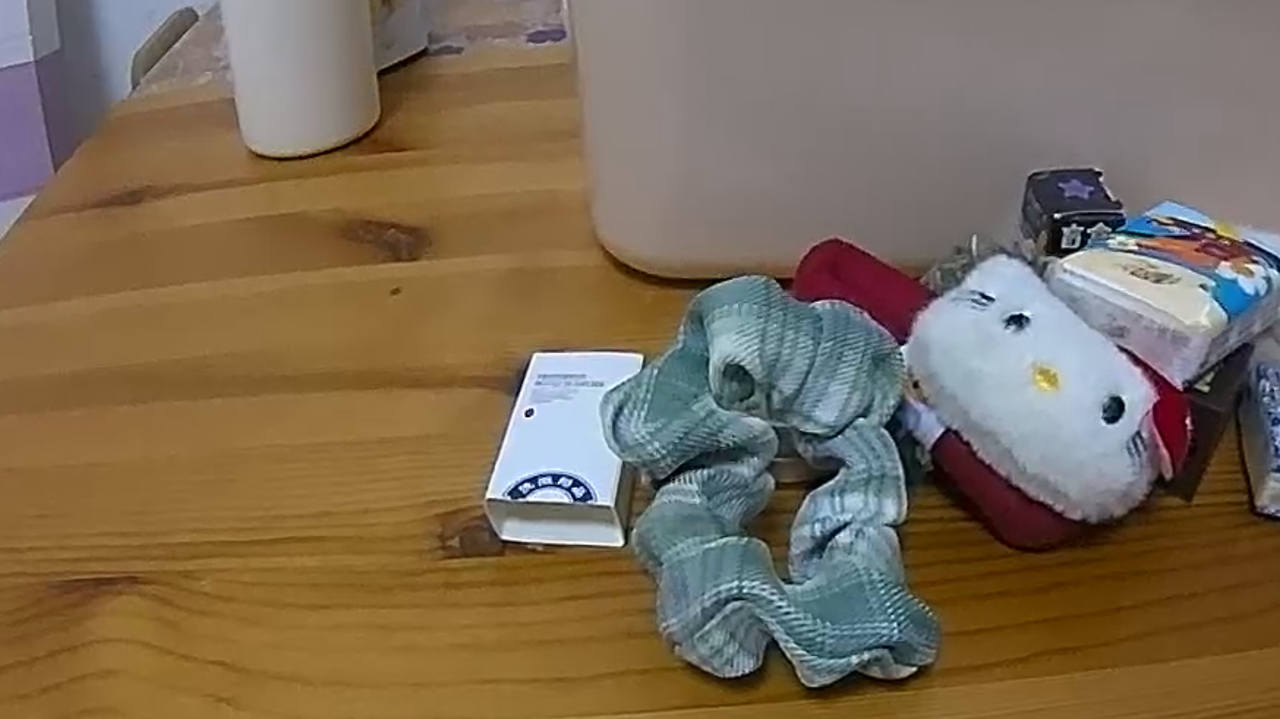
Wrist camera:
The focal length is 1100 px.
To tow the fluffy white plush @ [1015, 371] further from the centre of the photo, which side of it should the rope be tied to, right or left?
right
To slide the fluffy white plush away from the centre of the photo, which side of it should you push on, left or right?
left
